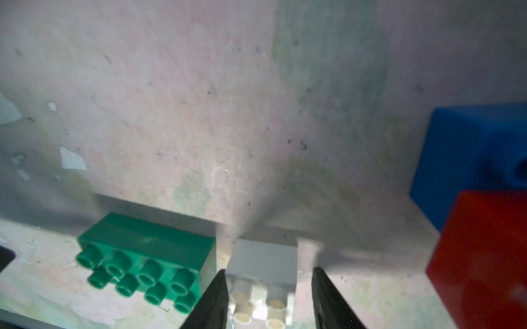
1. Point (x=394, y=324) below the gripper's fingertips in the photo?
yes
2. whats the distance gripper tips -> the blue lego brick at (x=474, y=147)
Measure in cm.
9.0 centimetres
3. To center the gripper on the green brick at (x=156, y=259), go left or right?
left
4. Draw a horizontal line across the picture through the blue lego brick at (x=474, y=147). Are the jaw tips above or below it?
below
